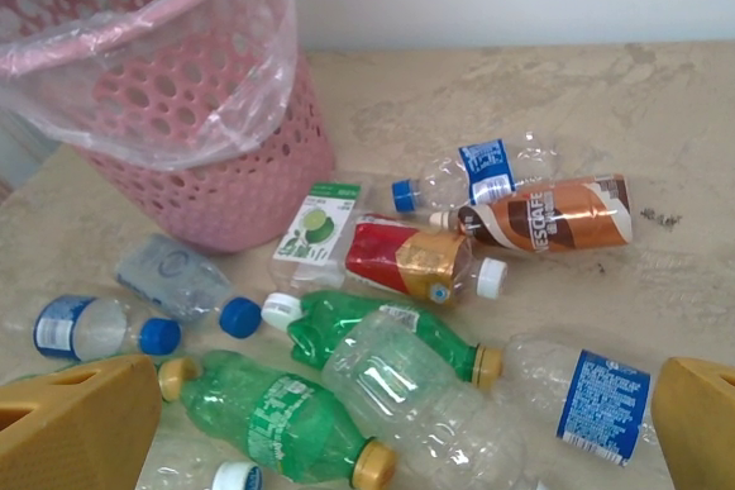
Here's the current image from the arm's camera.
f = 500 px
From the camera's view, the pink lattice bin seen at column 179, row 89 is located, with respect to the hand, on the left.
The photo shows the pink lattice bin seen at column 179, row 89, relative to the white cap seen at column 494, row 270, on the left.
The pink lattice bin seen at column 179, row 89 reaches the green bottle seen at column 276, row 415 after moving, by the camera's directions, 7.3 centimetres to the right, 21.5 centimetres down and 2.4 centimetres back.
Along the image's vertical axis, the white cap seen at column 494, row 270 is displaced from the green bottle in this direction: up.
